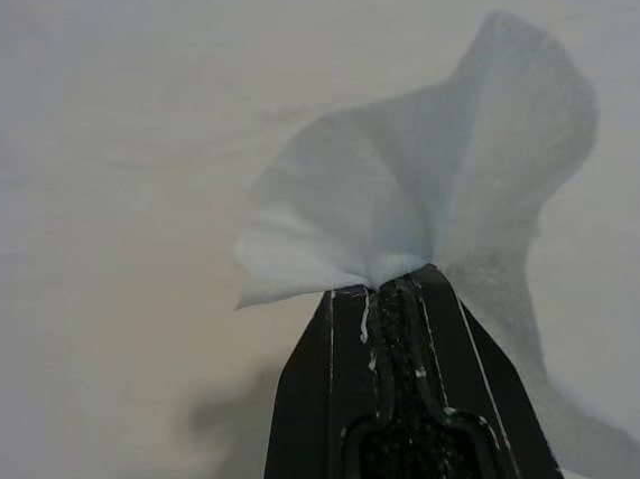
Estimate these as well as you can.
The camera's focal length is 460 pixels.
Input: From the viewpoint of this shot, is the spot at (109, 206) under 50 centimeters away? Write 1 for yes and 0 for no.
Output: 1
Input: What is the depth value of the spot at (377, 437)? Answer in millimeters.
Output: 61
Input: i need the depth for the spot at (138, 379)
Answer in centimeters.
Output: 18.2
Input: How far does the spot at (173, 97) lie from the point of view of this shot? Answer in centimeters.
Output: 29.5
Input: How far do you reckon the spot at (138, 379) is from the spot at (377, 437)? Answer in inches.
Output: 5.8
